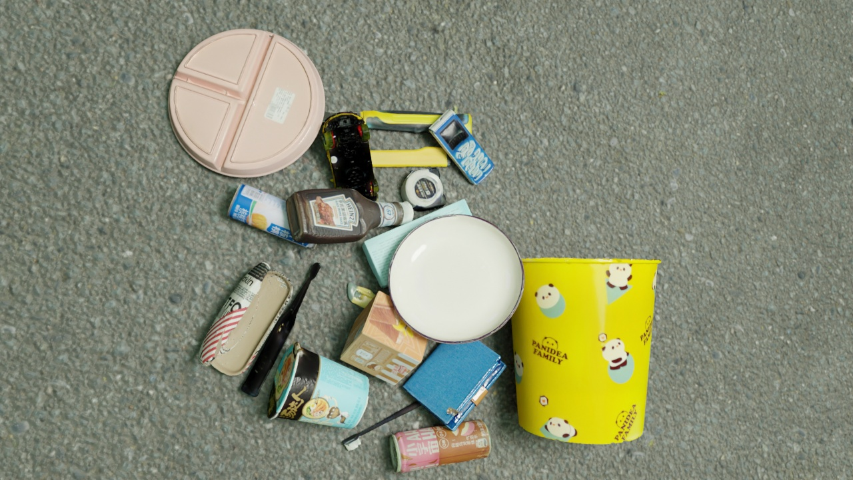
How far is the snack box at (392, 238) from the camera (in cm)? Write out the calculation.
Edge pixels: (367, 260), (472, 214)
Real size ≈ 17.6 cm
Apparent size = √((472 - 367)² + (260 - 214)²) = 115 px
Focal length ≈ 610 px
Depth = focal length · real size / apparent size = 610 · 17.6 / 115 = 93.4 cm
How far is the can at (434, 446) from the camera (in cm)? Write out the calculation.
Edge pixels: (390, 454), (489, 436)
Real size ≈ 15.2 cm
Apparent size = √((489 - 390)² + (454 - 436)²) = 101 px
Depth = focal length · real size / apparent size = 610 · 15.2 / 101 = 91.8 cm
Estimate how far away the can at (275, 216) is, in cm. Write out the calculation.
Edge pixels: (228, 209), (314, 244)
Real size ≈ 13.6 cm
Apparent size = √((314 - 228)² + (244 - 209)²) = 93 px
Depth = focal length · real size / apparent size = 610 · 13.6 / 93 = 89.2 cm
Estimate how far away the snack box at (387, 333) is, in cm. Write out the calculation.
Edge pixels: (388, 295), (352, 366)
Real size ≈ 11.6 cm
Apparent size = √((388 - 352)² + (366 - 295)²) = 80 px
Depth = focal length · real size / apparent size = 610 · 11.6 / 80 = 88.5 cm
